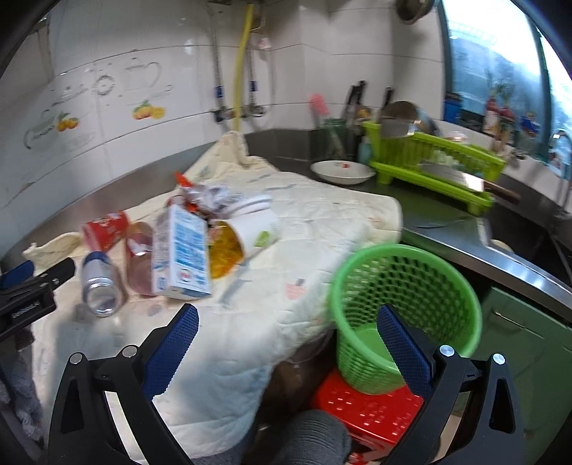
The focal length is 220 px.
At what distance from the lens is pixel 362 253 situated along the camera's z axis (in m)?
0.385

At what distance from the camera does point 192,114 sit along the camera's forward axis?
0.551 metres

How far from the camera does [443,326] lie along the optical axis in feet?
1.101

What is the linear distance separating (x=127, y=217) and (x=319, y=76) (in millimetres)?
824

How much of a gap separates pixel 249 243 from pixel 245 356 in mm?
143

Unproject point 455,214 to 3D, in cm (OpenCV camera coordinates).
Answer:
(44.0, -7.4, 43.9)

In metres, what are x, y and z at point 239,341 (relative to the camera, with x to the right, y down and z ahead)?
(-0.049, 0.107, 0.219)

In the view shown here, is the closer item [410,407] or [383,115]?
[410,407]

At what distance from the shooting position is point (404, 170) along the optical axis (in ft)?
1.703

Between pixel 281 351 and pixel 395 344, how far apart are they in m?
0.217

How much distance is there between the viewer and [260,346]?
230 mm

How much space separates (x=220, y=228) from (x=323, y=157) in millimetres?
647

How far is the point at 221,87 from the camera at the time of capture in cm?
54.7

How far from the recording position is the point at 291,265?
31.3cm

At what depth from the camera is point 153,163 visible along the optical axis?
510 mm

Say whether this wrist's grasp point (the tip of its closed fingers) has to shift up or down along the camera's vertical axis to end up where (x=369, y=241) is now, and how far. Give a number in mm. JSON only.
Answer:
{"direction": "up", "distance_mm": 39}

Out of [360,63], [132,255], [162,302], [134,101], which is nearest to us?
[132,255]

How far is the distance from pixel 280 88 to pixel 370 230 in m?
0.669

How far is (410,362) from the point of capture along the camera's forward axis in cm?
6.8

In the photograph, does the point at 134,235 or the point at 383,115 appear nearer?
the point at 134,235

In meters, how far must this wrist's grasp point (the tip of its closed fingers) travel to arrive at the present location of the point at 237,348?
0.125

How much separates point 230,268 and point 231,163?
48.7cm

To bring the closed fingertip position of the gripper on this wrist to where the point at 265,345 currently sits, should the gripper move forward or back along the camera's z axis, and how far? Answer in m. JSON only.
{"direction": "forward", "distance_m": 0.107}

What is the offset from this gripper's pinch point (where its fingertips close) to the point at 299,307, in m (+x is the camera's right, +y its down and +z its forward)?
(0.017, 0.044, 0.142)

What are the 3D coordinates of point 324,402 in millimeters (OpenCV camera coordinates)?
(85, 341, 379)

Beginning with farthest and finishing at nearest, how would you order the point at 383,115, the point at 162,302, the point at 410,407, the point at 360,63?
the point at 360,63, the point at 383,115, the point at 410,407, the point at 162,302

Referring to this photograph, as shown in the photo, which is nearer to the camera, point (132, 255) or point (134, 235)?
point (132, 255)
